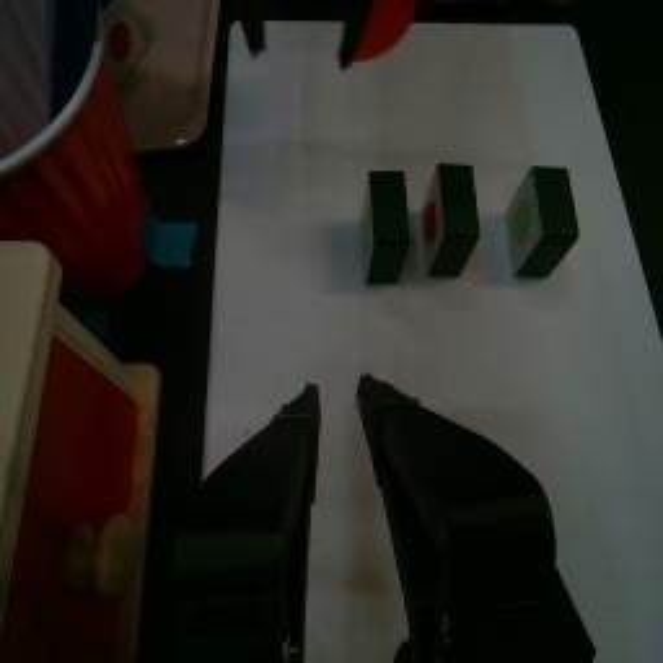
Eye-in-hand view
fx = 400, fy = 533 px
distance from the spot at pixel <78, 84> to the white board at <312, 262>?
1) 8.4 cm 2) 21.0 cm 3) 33.3 cm 4) 13.2 cm
-> 4
How far is the white board at <312, 262> from where the picture was taken?
1) 100.2 cm 2) 49.8 cm 3) 24.8 cm
-> 3
i need the depth for the spot at pixel <599, 117>
1) 28.8 cm 2) 60.8 cm
-> 1
How far into the scene is the spot at pixel <117, 563>, counting from the camera?
1) 14.6 cm 2) 10.4 cm 3) 7.4 cm
-> 1
The spot at pixel <599, 117> and the spot at pixel <596, 420>: distance?
1) 17.3 cm 2) 3.0 cm 3) 5.3 cm 4) 9.6 cm
-> 1
depth from camera for the spot at pixel <185, 117>
1) 27.5 cm 2) 44.1 cm 3) 17.2 cm
-> 1
